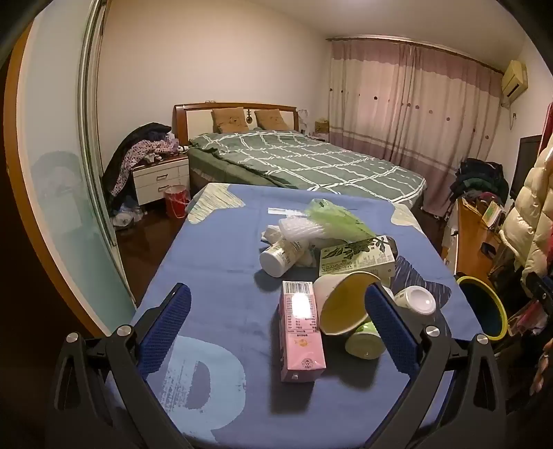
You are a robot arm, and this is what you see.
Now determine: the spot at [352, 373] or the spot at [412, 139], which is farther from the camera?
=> The spot at [412, 139]
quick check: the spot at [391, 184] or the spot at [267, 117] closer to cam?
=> The spot at [391, 184]
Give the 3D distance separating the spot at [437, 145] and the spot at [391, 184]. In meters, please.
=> About 1.78 m
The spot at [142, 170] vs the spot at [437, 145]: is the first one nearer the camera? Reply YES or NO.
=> YES
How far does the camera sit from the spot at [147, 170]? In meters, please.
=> About 1.66 m
